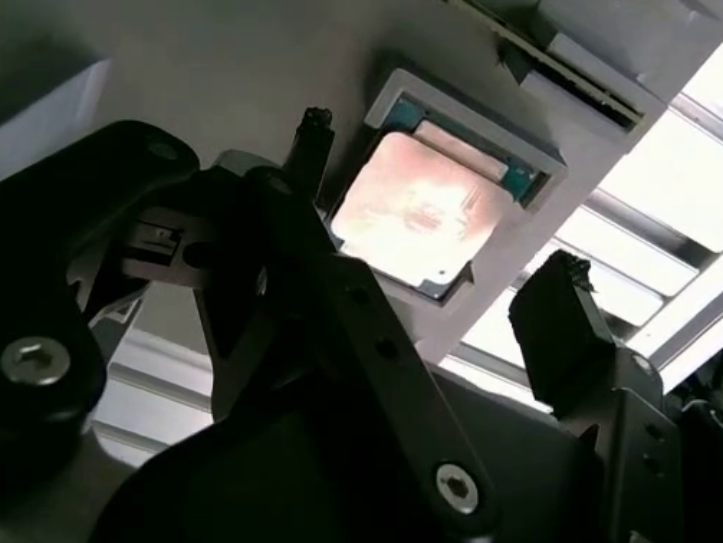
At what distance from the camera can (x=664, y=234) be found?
19.1 centimetres

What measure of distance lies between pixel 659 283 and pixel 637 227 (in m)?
0.03

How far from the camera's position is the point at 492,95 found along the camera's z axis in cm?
15.7

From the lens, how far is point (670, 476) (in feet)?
0.27

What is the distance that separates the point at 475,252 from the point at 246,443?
0.12 m

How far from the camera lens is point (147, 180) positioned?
3.69 inches

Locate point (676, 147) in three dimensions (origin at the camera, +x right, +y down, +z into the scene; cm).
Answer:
(9.8, -3.9, 17.0)

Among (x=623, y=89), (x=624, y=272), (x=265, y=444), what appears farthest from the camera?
(x=624, y=272)

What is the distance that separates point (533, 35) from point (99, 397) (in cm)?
12.9

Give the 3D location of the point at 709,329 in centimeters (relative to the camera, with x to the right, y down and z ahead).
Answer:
(13.5, 2.3, 21.4)

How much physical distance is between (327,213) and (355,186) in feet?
0.05

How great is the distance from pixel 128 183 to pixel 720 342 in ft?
0.73

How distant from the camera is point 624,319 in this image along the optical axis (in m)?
0.21

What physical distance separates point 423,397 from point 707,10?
0.12 m

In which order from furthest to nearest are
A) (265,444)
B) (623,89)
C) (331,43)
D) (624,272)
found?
1. (624,272)
2. (331,43)
3. (623,89)
4. (265,444)

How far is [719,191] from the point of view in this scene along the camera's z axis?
17.9 centimetres

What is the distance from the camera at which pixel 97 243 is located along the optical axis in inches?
3.29

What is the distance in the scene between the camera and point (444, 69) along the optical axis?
154 millimetres

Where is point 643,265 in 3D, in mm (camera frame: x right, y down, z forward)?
(101, -2, 199)

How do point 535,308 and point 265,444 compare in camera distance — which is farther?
point 535,308

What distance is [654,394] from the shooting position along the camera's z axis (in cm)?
10.7

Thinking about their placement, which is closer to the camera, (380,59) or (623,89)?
(623,89)
